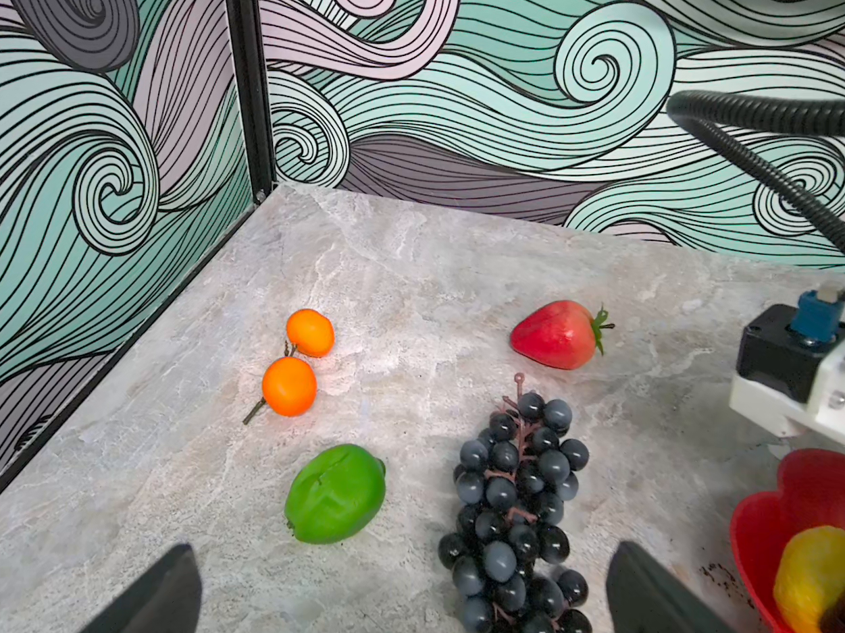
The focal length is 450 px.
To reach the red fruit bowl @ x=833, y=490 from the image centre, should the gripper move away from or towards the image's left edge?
away from
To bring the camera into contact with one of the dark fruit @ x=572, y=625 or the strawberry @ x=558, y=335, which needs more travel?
the strawberry
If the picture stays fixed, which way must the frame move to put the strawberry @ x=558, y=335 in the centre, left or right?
right
